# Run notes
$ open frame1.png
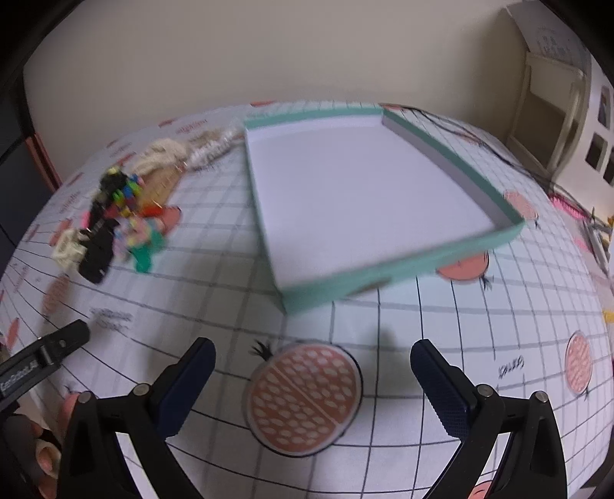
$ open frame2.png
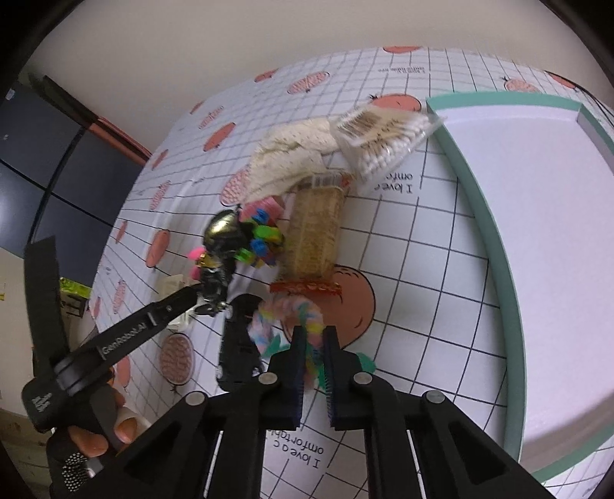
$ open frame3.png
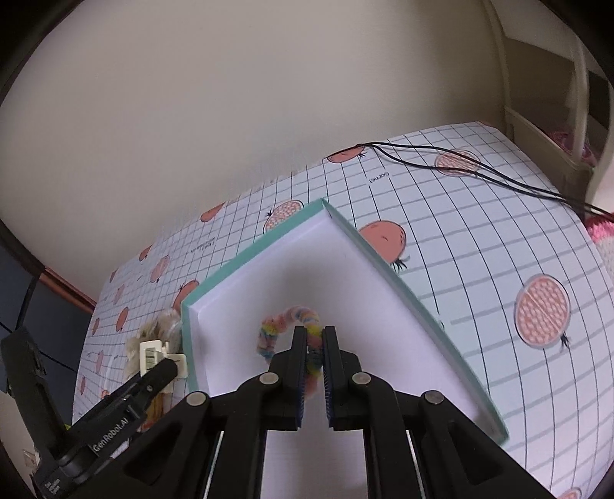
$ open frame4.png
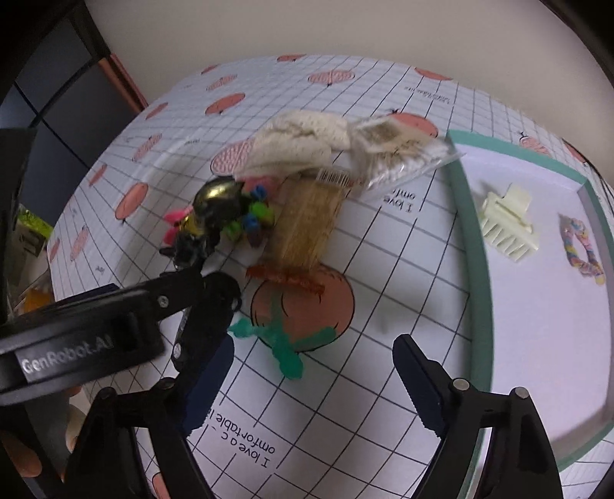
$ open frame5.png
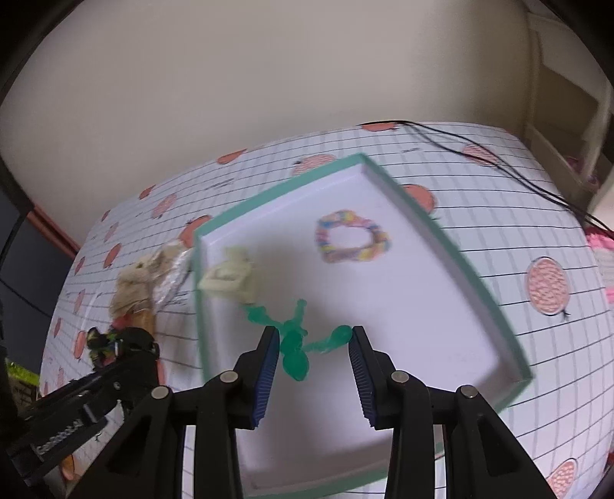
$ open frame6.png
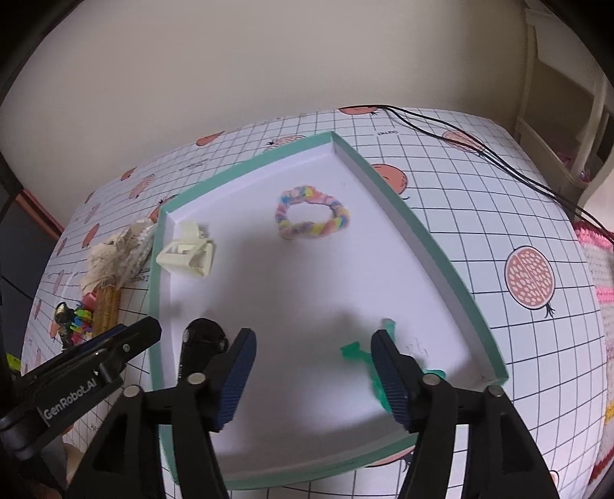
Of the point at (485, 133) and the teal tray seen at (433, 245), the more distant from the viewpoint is the point at (485, 133).
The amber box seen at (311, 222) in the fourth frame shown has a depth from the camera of 15.1 cm.
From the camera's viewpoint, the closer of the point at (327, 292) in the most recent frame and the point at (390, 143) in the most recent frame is the point at (327, 292) in the most recent frame.
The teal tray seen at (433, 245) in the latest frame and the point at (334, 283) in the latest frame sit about 7.9 cm from each other.
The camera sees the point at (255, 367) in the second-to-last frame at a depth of 8.1 cm.
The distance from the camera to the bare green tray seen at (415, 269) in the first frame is 14.3 cm.
